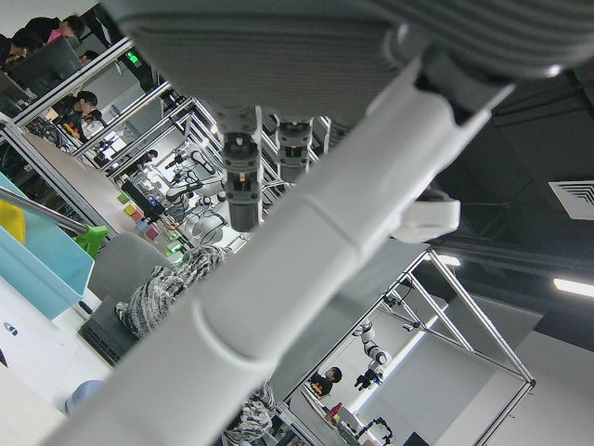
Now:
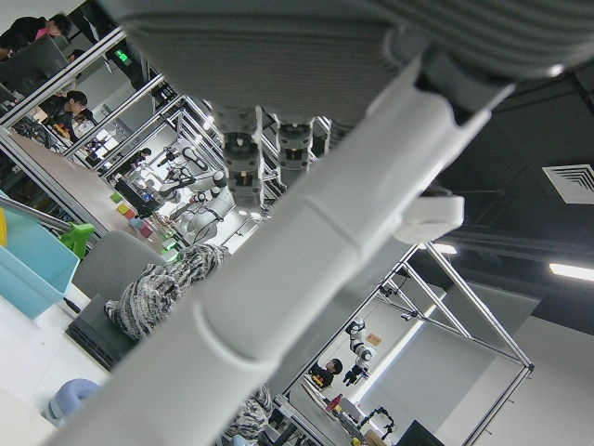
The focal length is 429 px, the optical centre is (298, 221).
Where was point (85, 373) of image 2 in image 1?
[98, 374]
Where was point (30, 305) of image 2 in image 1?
[49, 305]
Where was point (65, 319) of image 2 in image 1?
[78, 319]
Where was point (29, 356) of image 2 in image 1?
[47, 356]
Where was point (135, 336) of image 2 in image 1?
hidden
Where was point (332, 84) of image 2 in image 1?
on the gripper
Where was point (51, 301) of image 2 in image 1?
[69, 302]
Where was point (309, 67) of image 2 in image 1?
on the gripper
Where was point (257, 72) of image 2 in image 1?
on the gripper
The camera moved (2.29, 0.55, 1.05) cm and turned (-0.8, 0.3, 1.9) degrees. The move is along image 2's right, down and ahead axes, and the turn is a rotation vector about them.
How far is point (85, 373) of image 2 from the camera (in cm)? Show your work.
In image 1: (98, 374)
Lens distortion: small
Corrected for the turn = (98, 374) rotated by (0.8, -0.3, -1.9) degrees = (101, 374)
Disparity in x = 101 − 85 = 16 px
Pixels from centre = 101 − 298 = -197 px
Depth = (focal length × move right − pixels from centre × move ahead) ÷ disparity = (429 × 2.29 − (-197) × 1.05) ÷ 16 = (982.41 − (-206.85)) ÷ 16 = 1189.26 ÷ 16 = 74.3 cm
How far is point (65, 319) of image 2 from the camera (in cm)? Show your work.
In image 1: (78, 319)
Lens distortion: small
Corrected for the turn = (78, 319) rotated by (0.8, -0.3, -1.9) degrees = (79, 320)
Disparity in x = 79 − 65 = 14 px
Pixels from centre = 79 − 298 = -219 px
Depth = (focal length × move right − pixels from centre × move ahead) ÷ disparity = (429 × 2.29 − (-219) × 1.05) ÷ 14 = (982.41 − (-229.95)) ÷ 14 = 1212.36 ÷ 14 = 86.6 cm
